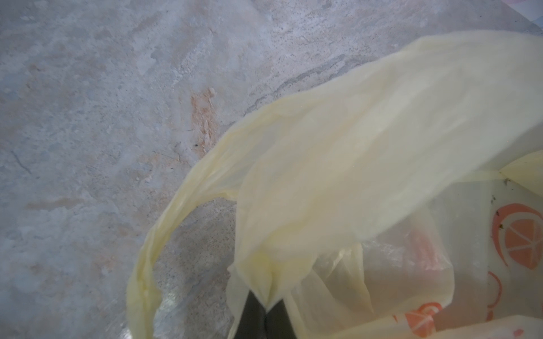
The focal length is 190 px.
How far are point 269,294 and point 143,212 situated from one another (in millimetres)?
102

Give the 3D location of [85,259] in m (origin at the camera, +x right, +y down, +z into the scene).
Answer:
(-0.112, 0.051, 0.116)

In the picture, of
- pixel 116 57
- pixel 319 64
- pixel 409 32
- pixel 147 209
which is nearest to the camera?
pixel 147 209

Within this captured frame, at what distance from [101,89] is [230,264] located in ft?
0.507

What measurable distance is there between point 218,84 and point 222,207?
98 mm

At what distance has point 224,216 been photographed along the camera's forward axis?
0.139 metres

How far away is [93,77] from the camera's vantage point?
0.143 m

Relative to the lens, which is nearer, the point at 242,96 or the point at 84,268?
the point at 84,268

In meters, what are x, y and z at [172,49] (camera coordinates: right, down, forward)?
(-0.081, -0.097, 0.162)

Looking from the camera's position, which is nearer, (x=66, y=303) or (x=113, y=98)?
(x=66, y=303)

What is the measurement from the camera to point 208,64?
16.6cm

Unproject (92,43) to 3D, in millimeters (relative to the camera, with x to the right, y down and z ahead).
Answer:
(-138, -94, 149)

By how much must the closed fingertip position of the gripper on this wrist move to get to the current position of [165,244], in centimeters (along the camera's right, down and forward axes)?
(-6.9, -0.4, 3.2)

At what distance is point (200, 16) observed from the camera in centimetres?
17.6

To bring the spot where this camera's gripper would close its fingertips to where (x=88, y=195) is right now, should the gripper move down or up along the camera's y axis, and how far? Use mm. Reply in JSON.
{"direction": "up", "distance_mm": 36}

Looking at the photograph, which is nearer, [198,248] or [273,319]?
[273,319]

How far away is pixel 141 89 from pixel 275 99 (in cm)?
10.8

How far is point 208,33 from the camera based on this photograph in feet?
0.569

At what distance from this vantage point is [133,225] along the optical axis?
0.126 metres

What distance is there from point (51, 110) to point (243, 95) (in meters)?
0.136

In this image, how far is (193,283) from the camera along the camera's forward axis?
12.5cm

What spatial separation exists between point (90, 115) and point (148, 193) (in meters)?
0.069

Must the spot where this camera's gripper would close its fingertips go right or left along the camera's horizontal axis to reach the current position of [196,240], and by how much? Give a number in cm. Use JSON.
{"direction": "left", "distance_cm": 5.0}

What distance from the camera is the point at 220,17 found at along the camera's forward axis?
7.10 inches

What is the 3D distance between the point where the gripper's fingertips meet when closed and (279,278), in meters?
0.014

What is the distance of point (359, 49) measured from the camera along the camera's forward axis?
0.685 ft

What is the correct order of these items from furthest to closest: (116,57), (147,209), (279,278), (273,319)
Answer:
(116,57) → (147,209) → (279,278) → (273,319)
